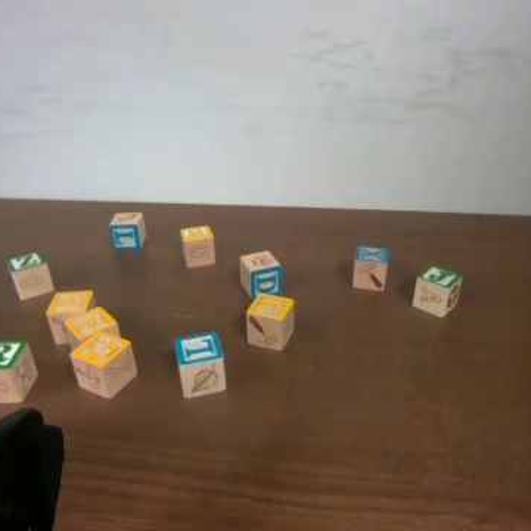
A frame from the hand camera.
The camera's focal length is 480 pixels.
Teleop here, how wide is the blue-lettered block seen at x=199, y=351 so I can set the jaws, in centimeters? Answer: Approximately 3.1 cm.
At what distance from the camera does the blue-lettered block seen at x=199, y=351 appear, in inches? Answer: Approximately 13.1 in.
